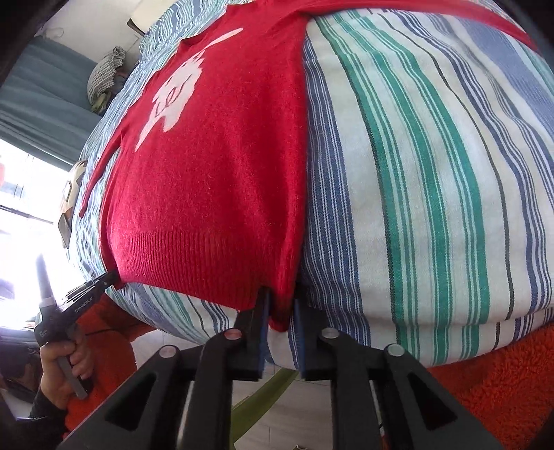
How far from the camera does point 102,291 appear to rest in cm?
19.3

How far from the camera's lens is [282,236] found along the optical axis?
0.104 m

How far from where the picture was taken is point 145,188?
0.161 meters

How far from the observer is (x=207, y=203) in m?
0.121

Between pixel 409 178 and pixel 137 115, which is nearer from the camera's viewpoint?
pixel 409 178

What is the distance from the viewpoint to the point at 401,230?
0.271 ft

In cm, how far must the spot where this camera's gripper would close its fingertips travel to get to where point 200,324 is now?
8.1

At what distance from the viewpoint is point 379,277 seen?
89mm

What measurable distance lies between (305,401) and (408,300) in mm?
797

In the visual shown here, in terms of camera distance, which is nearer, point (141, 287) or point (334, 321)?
point (334, 321)

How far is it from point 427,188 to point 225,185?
0.351 ft

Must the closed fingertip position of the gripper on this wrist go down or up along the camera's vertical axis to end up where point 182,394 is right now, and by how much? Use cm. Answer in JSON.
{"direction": "down", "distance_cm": 1.9}

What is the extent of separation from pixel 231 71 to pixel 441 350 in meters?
0.259

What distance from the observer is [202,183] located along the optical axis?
0.125 metres

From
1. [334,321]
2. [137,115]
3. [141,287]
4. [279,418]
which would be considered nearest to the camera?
[334,321]

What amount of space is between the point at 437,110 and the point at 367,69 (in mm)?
55

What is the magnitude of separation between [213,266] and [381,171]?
10.1 cm

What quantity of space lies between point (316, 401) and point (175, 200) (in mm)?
811

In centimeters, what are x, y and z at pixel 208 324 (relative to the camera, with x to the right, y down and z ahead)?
(-5.8, 6.7, 15.4)

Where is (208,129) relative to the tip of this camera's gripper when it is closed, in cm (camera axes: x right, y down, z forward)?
(-5.4, -11.8, 0.6)

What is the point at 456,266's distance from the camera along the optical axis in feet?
0.232

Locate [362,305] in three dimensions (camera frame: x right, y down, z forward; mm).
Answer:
(40, 32, 95)

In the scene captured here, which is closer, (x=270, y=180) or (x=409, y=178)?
(x=409, y=178)

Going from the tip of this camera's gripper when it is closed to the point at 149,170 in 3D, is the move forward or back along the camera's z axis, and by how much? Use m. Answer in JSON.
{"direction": "forward", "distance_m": 0.036}

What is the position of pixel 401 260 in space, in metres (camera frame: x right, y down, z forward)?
(0.054, 0.009, 0.084)

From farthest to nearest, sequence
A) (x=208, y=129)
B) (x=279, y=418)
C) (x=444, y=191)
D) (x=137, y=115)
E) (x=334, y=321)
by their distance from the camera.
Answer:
1. (x=279, y=418)
2. (x=137, y=115)
3. (x=208, y=129)
4. (x=334, y=321)
5. (x=444, y=191)

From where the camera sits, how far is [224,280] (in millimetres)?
114
